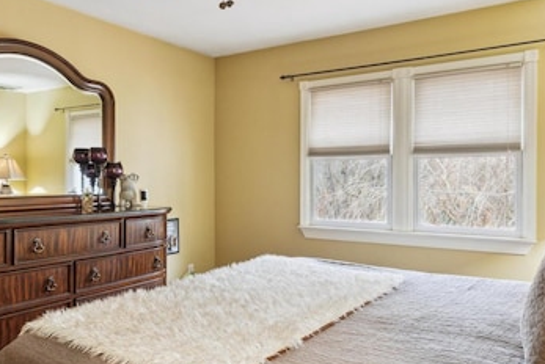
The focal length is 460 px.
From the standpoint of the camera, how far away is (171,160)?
161 inches

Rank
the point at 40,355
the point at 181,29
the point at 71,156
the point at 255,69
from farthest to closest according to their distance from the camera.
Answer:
the point at 255,69 > the point at 181,29 > the point at 71,156 > the point at 40,355

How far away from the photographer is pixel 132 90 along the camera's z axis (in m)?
3.67

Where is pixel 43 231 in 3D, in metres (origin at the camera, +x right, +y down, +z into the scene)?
(-1.26, 0.27, 2.40)

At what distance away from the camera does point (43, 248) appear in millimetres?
2396

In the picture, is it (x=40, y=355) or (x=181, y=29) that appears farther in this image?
(x=181, y=29)

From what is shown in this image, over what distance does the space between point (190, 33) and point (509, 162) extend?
8.67 ft

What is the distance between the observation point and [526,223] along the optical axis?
329cm

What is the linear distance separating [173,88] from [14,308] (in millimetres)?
2412

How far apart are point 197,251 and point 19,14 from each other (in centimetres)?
254

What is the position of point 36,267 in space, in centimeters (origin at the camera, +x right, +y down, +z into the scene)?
(-128, 46, 236)

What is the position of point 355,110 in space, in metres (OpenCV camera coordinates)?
(0.68, -0.61, 3.91)

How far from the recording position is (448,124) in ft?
11.7

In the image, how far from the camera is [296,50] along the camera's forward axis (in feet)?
13.7

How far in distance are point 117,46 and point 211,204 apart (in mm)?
1793

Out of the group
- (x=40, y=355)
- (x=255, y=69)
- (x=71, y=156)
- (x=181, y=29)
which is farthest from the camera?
(x=255, y=69)

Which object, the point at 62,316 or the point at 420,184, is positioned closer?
the point at 62,316

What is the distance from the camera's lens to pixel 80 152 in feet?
10.2

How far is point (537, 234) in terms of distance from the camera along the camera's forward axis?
3268mm

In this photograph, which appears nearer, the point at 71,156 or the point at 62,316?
the point at 62,316

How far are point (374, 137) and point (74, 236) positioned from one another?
245 centimetres

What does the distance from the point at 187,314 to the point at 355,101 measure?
277 centimetres

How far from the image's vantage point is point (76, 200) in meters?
3.10
